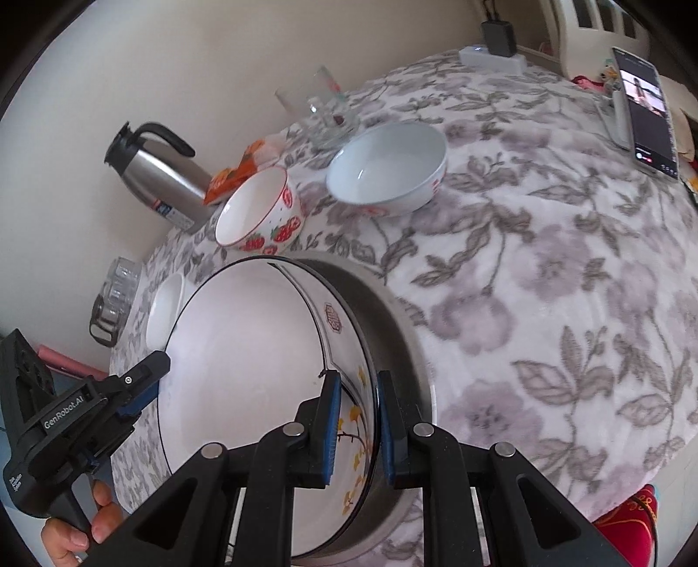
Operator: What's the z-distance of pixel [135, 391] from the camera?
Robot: 12.9 cm
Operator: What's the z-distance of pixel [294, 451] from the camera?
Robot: 7.2 cm
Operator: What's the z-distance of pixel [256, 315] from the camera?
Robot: 16.5 cm
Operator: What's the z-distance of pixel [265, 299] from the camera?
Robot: 16.0 cm
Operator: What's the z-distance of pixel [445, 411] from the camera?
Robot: 16.8 cm
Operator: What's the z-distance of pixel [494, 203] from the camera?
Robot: 19.8 cm
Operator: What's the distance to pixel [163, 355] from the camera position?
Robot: 15.9 cm
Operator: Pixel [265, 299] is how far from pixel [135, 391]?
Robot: 11.4 cm
